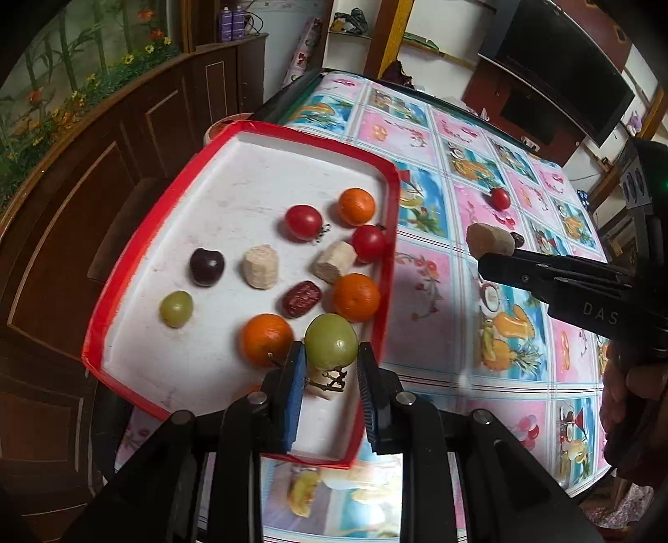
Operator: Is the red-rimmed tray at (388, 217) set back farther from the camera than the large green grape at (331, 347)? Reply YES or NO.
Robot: YES
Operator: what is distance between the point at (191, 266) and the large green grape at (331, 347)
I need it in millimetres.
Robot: It's about 125 mm.
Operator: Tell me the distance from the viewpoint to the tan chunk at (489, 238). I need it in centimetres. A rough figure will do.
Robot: Its depth is about 16 cm.
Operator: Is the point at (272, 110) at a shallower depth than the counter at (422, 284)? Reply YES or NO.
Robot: NO
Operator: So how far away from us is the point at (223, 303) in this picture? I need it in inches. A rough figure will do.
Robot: Roughly 7 in from the viewpoint.
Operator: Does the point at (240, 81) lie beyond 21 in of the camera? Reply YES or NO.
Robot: YES
